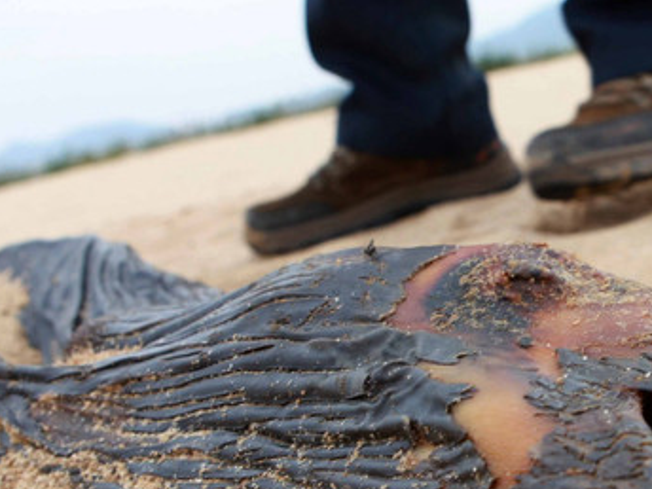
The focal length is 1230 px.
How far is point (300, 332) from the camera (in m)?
0.494
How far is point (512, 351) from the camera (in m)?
0.442
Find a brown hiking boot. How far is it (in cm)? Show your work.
Pixel: (372, 196)
Edge pixels: (245, 226), (512, 160)
Size in the image = sqrt((512 - 245)**2 + (226 - 160)**2) = 275 px
Real size ~ 26.8 cm
Distance = focal length * real size / size in the image = 1230 * 26.8 / 275 = 119.9 cm
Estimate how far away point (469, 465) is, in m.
0.411
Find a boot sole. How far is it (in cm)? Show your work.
Pixel: (389, 207)
Edge pixels: (253, 247), (518, 167)
Size in the image = sqrt((518 - 253)**2 + (247 - 167)**2) = 277 px
Real size ~ 27.2 cm
Distance = focal length * real size / size in the image = 1230 * 27.2 / 277 = 120.8 cm
